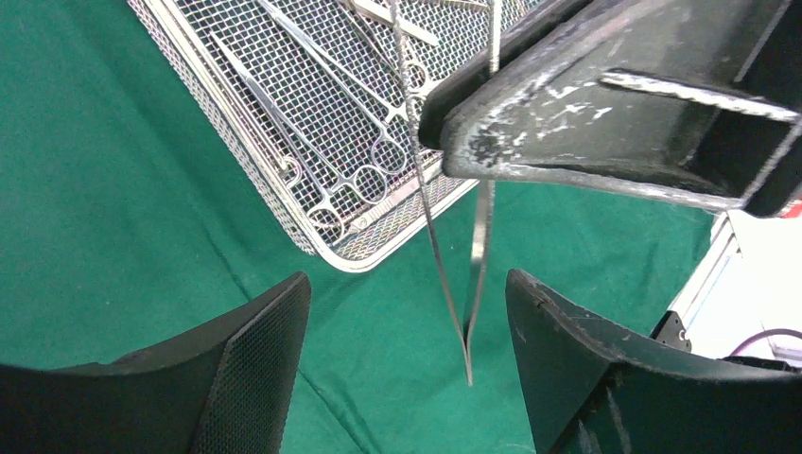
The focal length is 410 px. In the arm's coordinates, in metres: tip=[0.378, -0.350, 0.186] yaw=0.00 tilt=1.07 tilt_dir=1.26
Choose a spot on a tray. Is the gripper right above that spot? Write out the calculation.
Tray: pixel (312, 241)
Spot straight below the gripper: (294, 277)
Gap right in the image ≈ -0.008 m (measured in the arm's xy plane; from this camera angle, the point appears right of the landing spot)
Gap up in the image ≈ 0.020 m
Image right, in the arm's axes = (cos(yaw), sin(yaw)) = (cos(0.00), sin(0.00)) = (1.000, 0.000)
Image up, in the arm's axes = (-sin(yaw), cos(yaw)) = (0.000, 1.000)
Move = gap right × image right + gap up × image up = -0.008 × (1.000, 0.000) + 0.020 × (0.000, 1.000) = (-0.008, 0.020) m
New position = tip + move = (0.378, -0.350) + (-0.008, 0.020) = (0.370, -0.330) m
Length of the move = √((-0.008)² + 0.020²) = 0.022 m
Lined up (within 0.02 m)? 0.022 ≥ 0.02, so no
